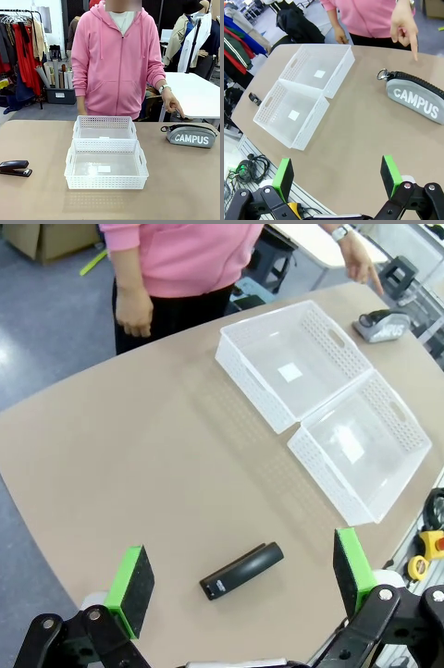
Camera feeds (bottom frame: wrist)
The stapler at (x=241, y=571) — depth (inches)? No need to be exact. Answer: 17 in
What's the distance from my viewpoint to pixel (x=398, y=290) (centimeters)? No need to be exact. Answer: 298 cm
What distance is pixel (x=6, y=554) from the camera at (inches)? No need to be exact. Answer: 43 in
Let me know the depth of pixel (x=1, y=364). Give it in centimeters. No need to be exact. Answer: 142 cm
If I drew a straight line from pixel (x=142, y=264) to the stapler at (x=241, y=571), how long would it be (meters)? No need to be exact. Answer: 0.63 m
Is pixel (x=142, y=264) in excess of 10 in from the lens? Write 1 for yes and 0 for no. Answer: 1
